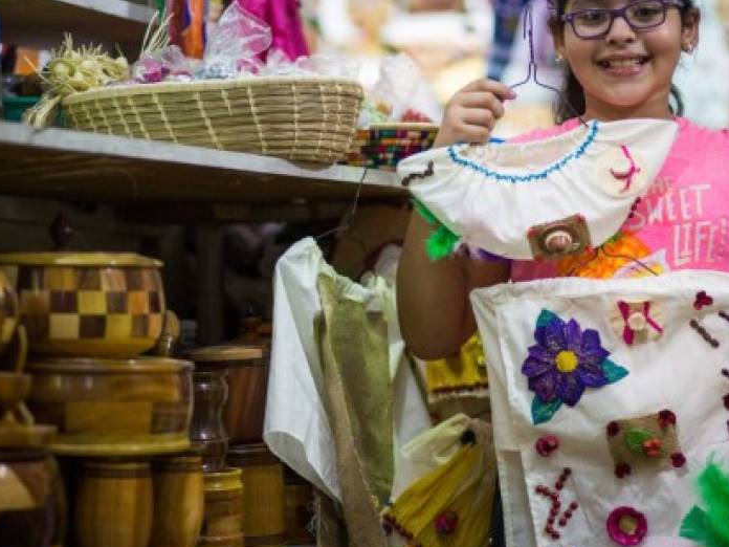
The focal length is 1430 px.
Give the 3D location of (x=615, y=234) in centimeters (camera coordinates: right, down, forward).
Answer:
(42, -7, 237)

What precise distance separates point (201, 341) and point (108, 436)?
3.95ft

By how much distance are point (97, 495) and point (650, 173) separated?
3.28 feet

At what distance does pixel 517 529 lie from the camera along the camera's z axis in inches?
94.0

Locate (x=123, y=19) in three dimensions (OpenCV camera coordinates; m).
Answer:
(-0.50, -0.52, 2.96)

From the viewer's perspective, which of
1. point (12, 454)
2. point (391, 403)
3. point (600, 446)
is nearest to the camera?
point (12, 454)

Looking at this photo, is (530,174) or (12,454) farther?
(530,174)

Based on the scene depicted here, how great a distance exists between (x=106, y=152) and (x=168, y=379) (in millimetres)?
348

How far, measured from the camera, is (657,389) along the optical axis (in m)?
2.28

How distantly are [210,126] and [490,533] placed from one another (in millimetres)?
891

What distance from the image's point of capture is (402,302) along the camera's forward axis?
2.53 meters

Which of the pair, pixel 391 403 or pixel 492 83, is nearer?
pixel 492 83

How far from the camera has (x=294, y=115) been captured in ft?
8.24

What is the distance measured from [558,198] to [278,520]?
0.80 meters

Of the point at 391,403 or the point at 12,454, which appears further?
the point at 391,403

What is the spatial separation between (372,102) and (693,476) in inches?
46.7

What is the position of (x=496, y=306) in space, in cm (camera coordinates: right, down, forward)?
(22, 5, 237)

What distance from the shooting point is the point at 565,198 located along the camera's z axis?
91.0 inches

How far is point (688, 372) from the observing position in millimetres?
2284

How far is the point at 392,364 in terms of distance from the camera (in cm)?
288

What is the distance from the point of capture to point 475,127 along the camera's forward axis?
7.81 feet

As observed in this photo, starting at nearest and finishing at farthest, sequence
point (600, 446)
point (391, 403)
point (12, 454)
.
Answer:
point (12, 454) → point (600, 446) → point (391, 403)

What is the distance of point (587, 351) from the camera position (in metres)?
2.30
